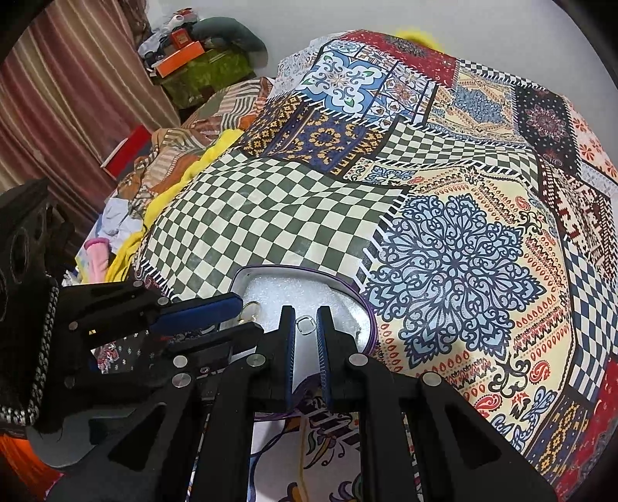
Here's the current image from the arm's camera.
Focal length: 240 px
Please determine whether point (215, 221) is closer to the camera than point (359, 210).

no

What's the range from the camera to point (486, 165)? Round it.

17 centimetres

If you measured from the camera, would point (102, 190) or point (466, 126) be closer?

point (466, 126)

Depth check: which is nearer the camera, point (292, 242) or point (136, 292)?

point (136, 292)

